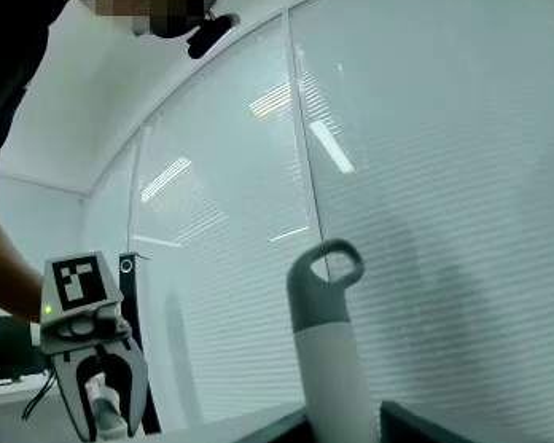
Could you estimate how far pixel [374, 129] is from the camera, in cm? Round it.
66 centimetres from the camera.

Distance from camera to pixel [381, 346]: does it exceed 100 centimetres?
No.

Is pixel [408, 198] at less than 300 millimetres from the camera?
No.

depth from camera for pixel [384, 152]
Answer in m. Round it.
Approximately 0.62 metres.

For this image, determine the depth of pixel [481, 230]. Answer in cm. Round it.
42 centimetres from the camera.

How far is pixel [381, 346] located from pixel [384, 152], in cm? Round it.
52 centimetres

